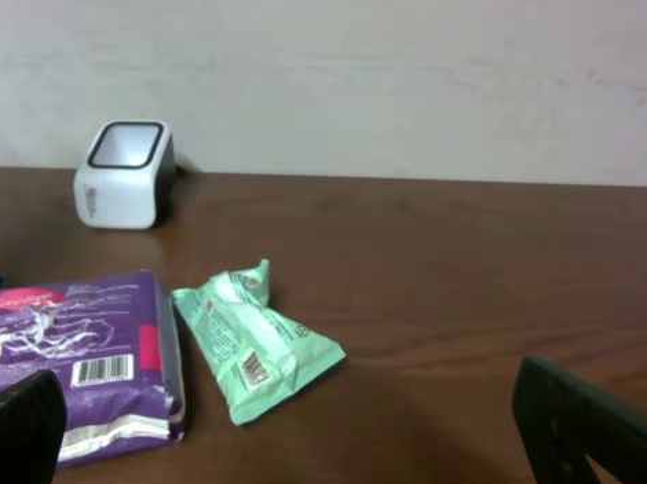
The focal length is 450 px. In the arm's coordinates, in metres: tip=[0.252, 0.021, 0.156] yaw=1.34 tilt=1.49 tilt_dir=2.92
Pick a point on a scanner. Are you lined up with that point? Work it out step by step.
Scanner: pixel (124, 173)
Where the gripper would land if it went straight down: below the image
Error right in the image ≈ -0.166 m
Error up in the image ≈ 0.370 m
Image right, in the arm's axes = (cos(yaw), sin(yaw)) = (cos(1.34), sin(1.34)) = (0.229, 0.973)
Image up, in the arm's axes = (-sin(yaw), cos(yaw)) = (-0.973, 0.229)
Move = error right × image right + error up × image up = -0.166 × (0.229, 0.973) + 0.370 × (-0.973, 0.229) = (-0.398, -0.077) m
New position = tip + move = (0.252, 0.021) + (-0.398, -0.077) = (-0.146, -0.056) m
Distance to move = √((-0.398)² + (-0.077)²) = 0.405 m
Lined up (within 0.02 m)? 0.405 ≥ 0.02, so no
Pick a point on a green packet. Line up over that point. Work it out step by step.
Green packet: pixel (255, 341)
Where the gripper would land if it went straight down: below the image
Error right in the image ≈ -0.019 m
Error up in the image ≈ 0.157 m
Image right, in the arm's axes = (cos(yaw), sin(yaw)) = (cos(1.34), sin(1.34)) = (0.229, 0.973)
Image up, in the arm's axes = (-sin(yaw), cos(yaw)) = (-0.973, 0.229)
Move = error right × image right + error up × image up = -0.019 × (0.229, 0.973) + 0.157 × (-0.973, 0.229) = (-0.157, 0.017) m
New position = tip + move = (0.252, 0.021) + (-0.157, 0.017) = (0.095, 0.038) m
Distance to move = √((-0.157)² + 0.017²) = 0.158 m
Lined up to begin with (within 0.02 m)? 0.158 ≥ 0.02, so no
